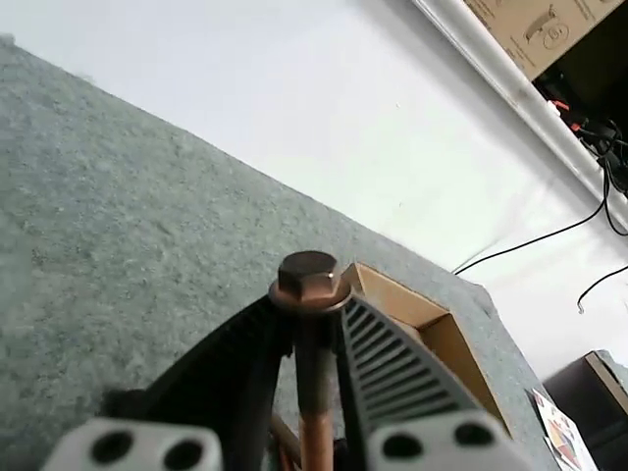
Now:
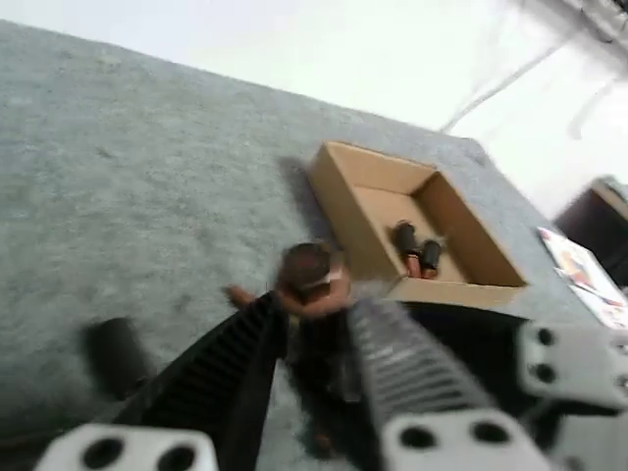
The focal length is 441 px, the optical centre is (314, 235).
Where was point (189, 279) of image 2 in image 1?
hidden
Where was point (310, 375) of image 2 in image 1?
moved
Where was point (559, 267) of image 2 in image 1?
[549, 437]
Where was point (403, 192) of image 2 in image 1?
[412, 324]
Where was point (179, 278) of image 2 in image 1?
hidden
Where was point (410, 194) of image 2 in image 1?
[417, 328]
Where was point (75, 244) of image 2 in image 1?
[121, 308]
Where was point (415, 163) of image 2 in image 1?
[431, 301]
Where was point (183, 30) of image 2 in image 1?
[254, 136]
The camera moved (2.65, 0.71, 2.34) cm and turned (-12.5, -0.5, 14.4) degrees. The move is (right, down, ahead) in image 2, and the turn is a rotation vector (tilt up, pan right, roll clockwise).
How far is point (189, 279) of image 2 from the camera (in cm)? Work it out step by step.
In image 1: hidden, so can't triangulate
Depth by eye ≈ 26.0 cm
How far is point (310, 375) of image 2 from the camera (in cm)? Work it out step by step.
In image 1: it moved, so can't triangulate
Depth by eye ≈ 11.7 cm
